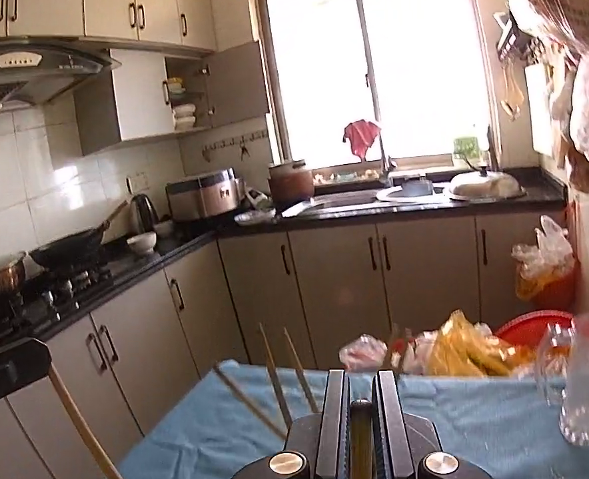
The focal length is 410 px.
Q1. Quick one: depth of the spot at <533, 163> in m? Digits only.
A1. 1.63

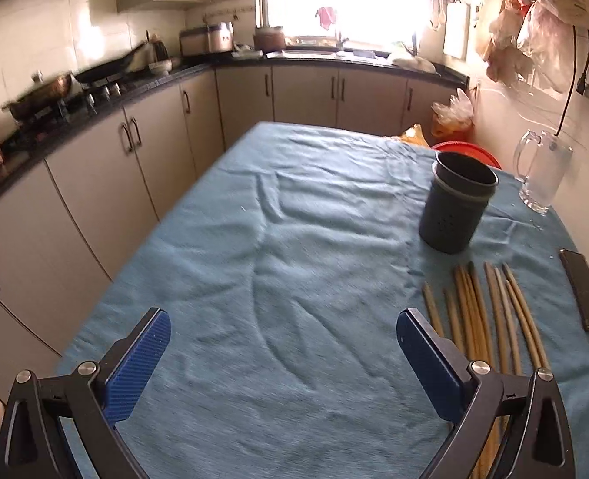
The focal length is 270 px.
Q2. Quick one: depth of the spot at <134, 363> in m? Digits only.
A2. 0.07

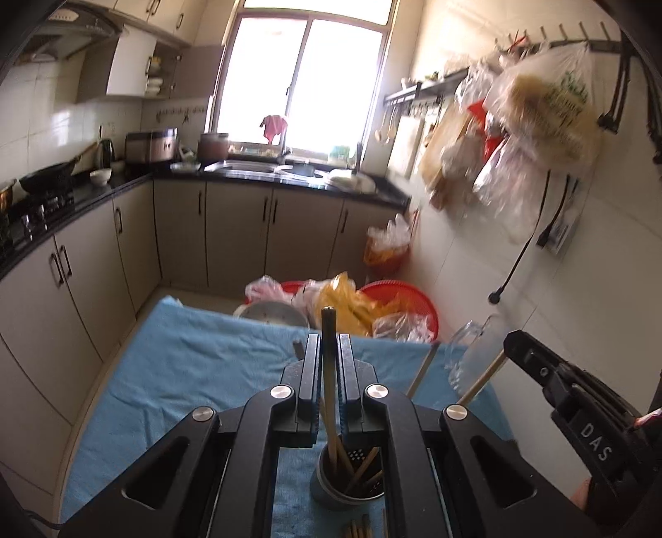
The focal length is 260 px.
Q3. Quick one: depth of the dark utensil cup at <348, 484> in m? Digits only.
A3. 0.21

